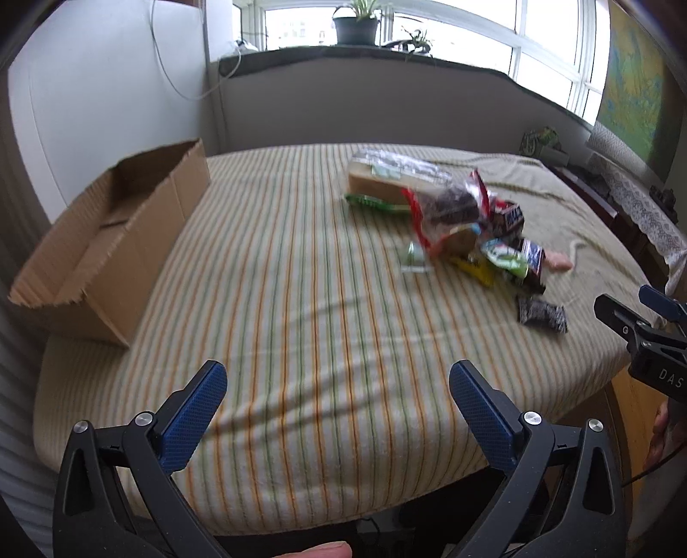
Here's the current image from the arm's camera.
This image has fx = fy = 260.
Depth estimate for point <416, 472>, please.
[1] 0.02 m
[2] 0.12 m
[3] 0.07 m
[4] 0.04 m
2
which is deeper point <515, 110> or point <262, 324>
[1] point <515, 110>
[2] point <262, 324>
1
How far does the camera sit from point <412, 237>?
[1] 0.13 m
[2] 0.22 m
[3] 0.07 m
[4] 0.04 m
2
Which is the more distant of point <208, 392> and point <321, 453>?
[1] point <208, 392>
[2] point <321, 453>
2
